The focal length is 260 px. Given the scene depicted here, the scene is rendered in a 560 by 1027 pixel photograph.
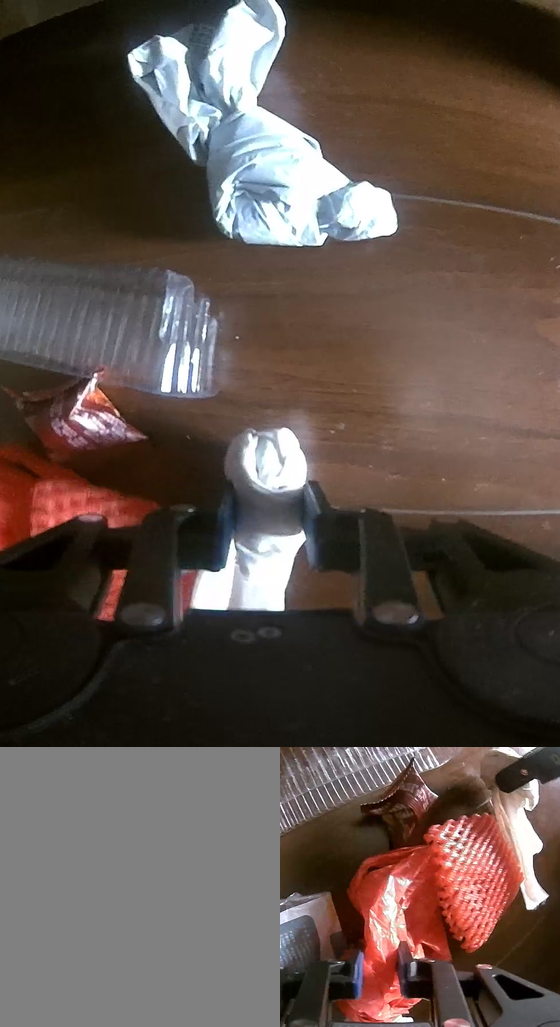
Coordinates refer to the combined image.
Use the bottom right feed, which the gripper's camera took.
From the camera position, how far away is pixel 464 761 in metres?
0.223

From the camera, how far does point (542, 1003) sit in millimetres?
67

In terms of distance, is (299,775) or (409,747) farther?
(409,747)

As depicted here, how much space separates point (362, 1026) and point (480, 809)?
20.8 centimetres

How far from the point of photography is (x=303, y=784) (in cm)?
17.1

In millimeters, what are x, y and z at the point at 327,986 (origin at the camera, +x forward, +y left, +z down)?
(75, 28, 32)

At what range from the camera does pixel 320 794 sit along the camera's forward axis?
0.581ft

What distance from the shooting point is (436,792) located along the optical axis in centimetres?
21.3

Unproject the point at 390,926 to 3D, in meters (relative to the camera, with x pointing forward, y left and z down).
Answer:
(0.138, 0.015, 0.021)

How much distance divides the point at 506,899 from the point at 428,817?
3.41 inches

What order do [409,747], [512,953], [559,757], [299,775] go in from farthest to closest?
[512,953], [409,747], [299,775], [559,757]

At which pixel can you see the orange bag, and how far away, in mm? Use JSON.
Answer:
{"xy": [394, 912], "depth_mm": 142}

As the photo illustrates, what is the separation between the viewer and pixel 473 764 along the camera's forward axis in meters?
0.227

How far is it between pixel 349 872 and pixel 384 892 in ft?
0.198

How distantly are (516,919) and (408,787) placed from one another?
0.548 ft

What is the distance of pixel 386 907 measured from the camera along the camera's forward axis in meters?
0.140

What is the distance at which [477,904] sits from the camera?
185 millimetres

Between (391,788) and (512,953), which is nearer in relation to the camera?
(391,788)
